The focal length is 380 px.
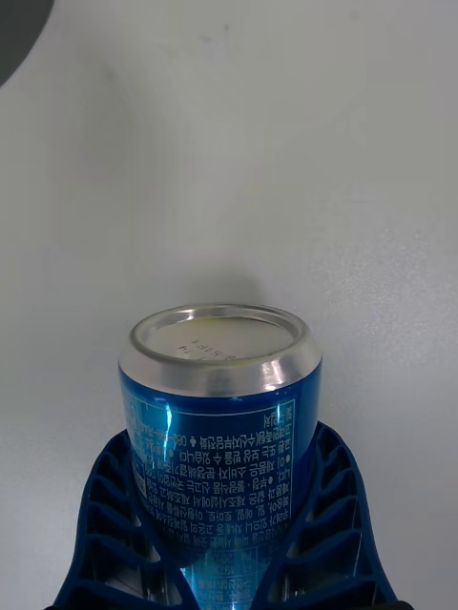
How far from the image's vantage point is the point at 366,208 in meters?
0.140

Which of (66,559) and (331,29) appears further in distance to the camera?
(66,559)

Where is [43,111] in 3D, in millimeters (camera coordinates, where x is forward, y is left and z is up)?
(145, 72, 76)

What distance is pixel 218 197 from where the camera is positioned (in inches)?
5.68

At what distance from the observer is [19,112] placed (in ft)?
0.477

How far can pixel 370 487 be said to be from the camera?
0.494 ft

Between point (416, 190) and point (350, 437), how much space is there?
0.322 feet

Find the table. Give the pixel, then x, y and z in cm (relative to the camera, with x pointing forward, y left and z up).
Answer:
(316,172), at (14.0, -3.3, 5.0)

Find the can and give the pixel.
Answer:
(222,419)

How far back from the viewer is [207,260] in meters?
0.147

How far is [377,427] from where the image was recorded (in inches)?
5.82

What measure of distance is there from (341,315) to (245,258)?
0.140 ft

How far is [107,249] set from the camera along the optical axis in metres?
0.149

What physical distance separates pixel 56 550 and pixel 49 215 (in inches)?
5.71

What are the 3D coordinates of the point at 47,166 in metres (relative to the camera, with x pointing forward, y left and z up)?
(0.147, 0.071, 0.056)

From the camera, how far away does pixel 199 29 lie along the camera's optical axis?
0.137 m

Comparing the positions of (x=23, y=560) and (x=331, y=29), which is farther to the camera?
(x=23, y=560)

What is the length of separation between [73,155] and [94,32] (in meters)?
0.046
